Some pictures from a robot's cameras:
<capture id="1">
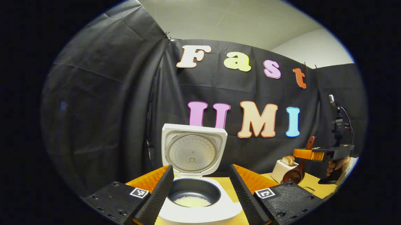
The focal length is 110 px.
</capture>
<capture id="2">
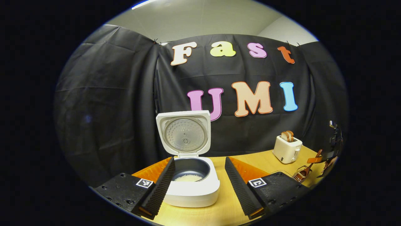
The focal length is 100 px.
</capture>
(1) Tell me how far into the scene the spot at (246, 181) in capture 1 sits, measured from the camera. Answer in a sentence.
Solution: That's 3.5 inches.
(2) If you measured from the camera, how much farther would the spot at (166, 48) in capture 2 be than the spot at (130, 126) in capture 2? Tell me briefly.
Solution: Estimated 11.8 inches.
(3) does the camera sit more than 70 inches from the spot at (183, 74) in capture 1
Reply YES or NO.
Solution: NO.
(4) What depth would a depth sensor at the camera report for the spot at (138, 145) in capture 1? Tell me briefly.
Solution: Estimated at 24.5 inches.
